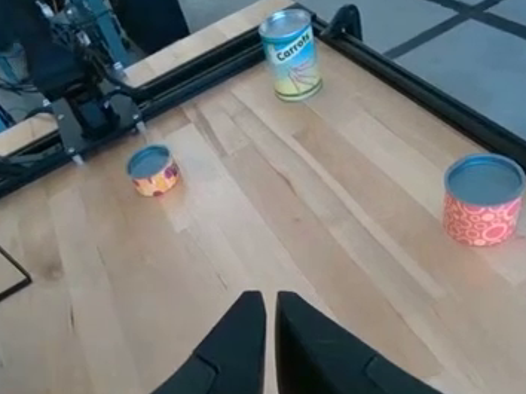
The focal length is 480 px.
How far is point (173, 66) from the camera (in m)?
0.829
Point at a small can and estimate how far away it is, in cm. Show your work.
Location: (153, 170)
Endpoints: (142, 149), (164, 193)
Apparent size = √((164 - 142)² + (193 - 149)²) = 49 px
Actual size ≈ 6.8 cm
Distance from the camera = focal length × actual size / apparent size = 480 × 6.8 / 49 = 66.6 cm
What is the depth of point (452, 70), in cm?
195.0
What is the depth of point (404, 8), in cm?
236.8
